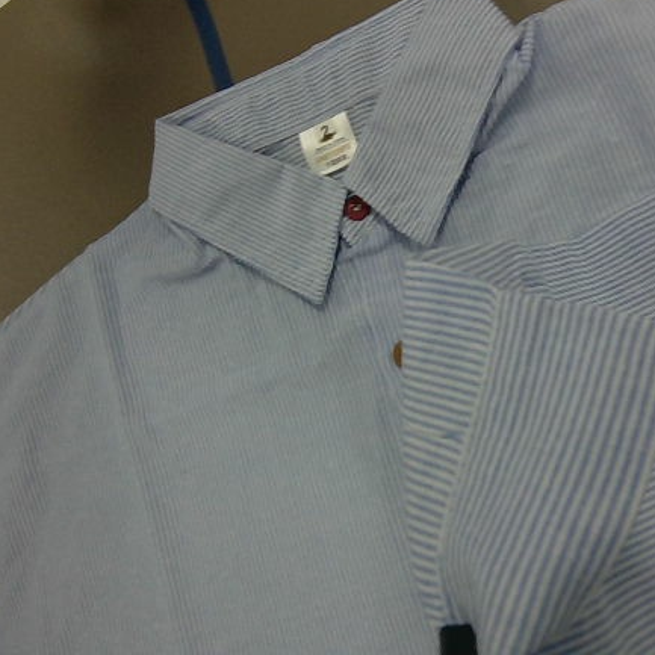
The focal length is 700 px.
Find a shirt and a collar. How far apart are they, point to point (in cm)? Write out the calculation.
Shirt: at (625, 247), depth ≈ 27.8 cm
Collar: at (430, 53), depth ≈ 30.5 cm
Gap in the image plane ≈ 11.6 cm
Depth gap = 30.5 - 27.8 = 2.7 cm
Distance = sqrt(gap in the image plane^2 + depth gap^2) = sqrt(11.6^2 + 2.7^2) = 11.9 cm
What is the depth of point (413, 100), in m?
0.307
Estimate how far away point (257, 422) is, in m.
0.316
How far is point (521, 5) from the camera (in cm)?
30.6
